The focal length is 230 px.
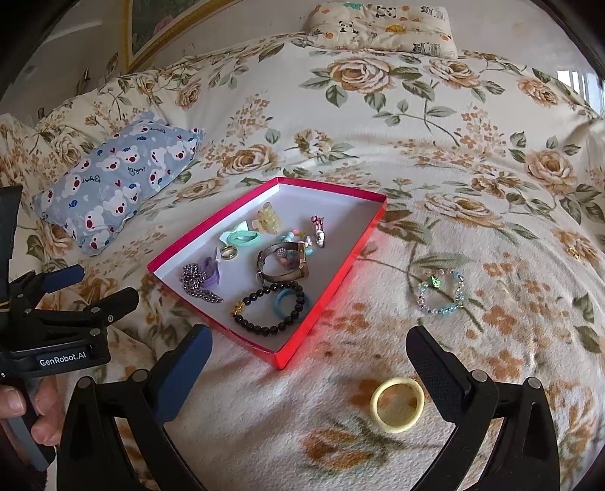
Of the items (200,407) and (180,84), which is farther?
(180,84)

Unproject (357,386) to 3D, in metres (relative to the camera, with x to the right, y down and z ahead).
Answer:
(0.035, 0.089, 0.142)

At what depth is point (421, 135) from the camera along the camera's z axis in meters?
0.461

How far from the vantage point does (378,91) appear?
1.501 ft

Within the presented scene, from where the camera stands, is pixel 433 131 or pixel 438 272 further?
pixel 433 131

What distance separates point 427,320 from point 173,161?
781 mm

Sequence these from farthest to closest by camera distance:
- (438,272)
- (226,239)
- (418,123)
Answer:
1. (418,123)
2. (226,239)
3. (438,272)

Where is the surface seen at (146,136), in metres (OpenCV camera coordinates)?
(-0.499, -0.378, 0.518)

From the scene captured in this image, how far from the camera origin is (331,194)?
38.1 cm

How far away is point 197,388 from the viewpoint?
6.01 inches

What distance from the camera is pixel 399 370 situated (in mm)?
144

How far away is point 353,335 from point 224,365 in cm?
11.0

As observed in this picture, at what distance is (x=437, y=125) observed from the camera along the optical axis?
17.27 inches

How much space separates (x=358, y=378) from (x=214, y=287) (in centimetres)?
18.0

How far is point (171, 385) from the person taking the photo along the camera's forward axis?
0.209ft

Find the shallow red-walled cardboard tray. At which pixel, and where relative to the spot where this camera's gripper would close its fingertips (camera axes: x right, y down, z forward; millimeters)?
(332, 291), offset (23, -7, 85)

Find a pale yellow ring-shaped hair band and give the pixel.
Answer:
[397,404]

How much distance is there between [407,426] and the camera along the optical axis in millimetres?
103

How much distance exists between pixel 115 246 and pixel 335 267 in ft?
1.694

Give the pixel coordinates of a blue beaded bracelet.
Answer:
[440,292]
